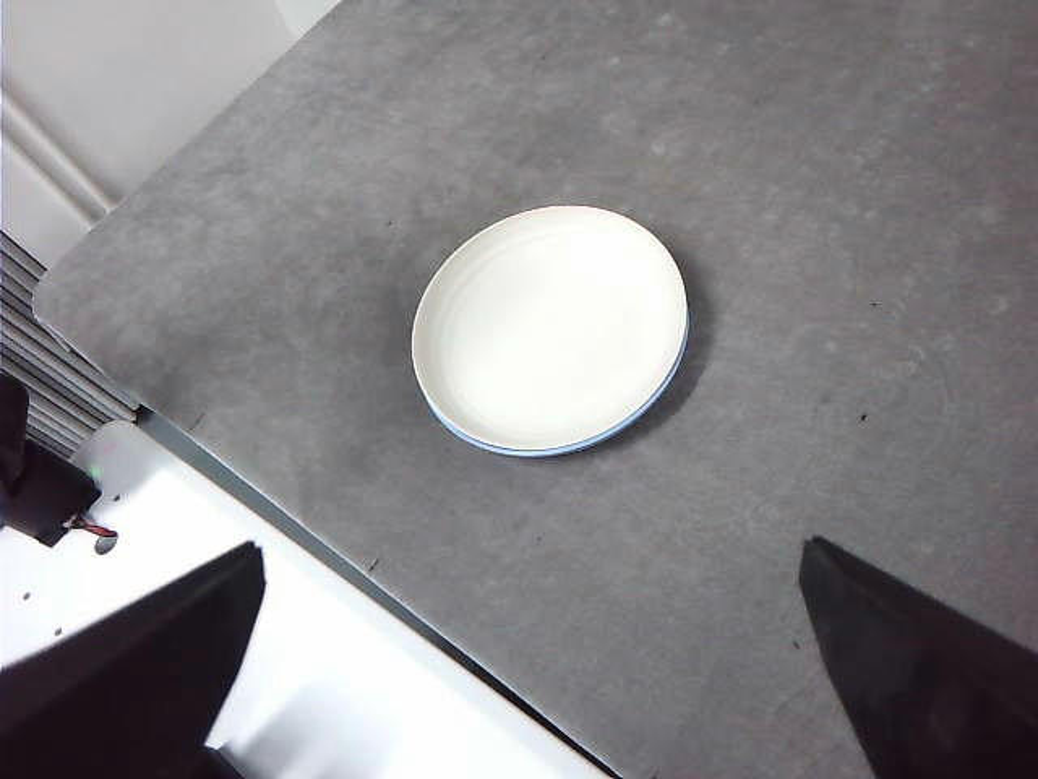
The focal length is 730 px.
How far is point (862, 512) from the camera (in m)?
0.429
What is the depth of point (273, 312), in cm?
64.6
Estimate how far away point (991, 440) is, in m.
0.431
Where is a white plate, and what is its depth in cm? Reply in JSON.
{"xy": [549, 333], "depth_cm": 54.3}
